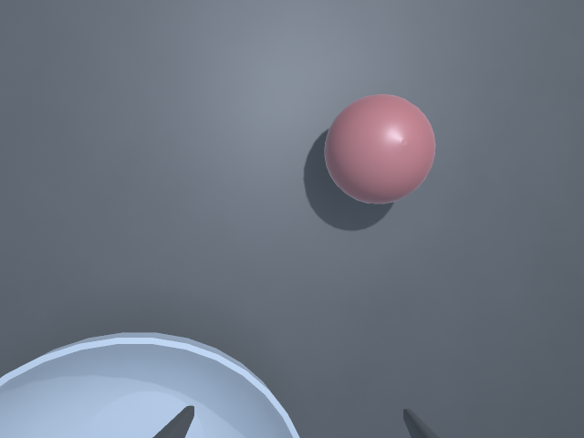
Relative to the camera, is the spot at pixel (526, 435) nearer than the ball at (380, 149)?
No.
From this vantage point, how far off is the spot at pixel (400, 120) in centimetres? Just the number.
21.5
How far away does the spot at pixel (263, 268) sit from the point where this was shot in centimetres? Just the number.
26.8
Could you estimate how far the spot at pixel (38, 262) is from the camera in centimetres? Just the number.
23.9
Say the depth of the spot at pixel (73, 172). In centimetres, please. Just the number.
24.1
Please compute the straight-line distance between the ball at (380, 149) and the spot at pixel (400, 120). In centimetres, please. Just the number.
1.9
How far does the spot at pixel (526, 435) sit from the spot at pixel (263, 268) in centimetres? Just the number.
25.6
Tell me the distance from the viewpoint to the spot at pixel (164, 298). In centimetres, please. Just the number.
25.5
